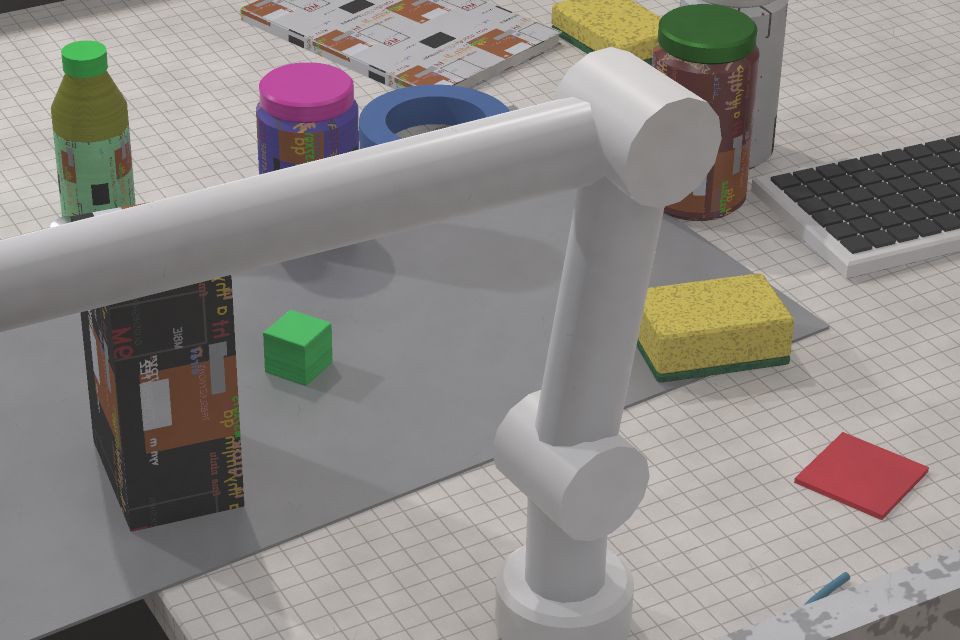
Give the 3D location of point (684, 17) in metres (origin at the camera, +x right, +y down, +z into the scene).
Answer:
(0.142, -0.210, 1.530)

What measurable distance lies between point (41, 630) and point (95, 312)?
178 mm

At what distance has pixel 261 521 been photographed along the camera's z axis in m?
1.28

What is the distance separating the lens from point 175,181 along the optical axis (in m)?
1.61

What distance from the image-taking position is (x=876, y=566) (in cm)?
125.8

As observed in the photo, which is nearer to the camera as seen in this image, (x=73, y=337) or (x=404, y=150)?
(x=404, y=150)

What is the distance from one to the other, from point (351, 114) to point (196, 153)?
0.667 ft

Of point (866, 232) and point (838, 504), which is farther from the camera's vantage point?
point (866, 232)

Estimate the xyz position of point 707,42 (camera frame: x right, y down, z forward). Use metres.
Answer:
(0.155, -0.189, 1.498)

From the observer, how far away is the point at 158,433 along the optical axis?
1.24 meters

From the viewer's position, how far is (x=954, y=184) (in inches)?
62.73

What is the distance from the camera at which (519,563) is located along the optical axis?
3.940 feet

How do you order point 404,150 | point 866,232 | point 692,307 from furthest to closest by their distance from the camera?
point 866,232 > point 692,307 > point 404,150

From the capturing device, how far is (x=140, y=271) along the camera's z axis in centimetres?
105.5

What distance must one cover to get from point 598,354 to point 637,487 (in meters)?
0.09

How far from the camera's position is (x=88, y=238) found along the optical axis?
1057 millimetres

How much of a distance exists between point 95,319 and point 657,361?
1.198 feet
